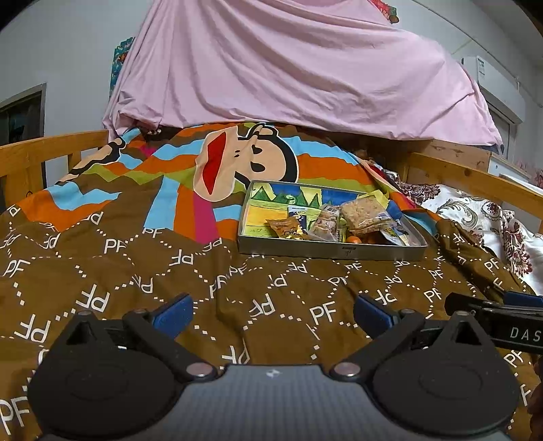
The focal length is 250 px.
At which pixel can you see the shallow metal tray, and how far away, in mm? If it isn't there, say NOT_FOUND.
(331, 253), 409 millimetres
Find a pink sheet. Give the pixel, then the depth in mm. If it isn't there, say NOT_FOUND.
(299, 68), 734 millimetres
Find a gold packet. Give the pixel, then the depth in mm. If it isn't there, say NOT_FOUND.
(284, 228), 449 millimetres
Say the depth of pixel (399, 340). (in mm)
about 70 millimetres
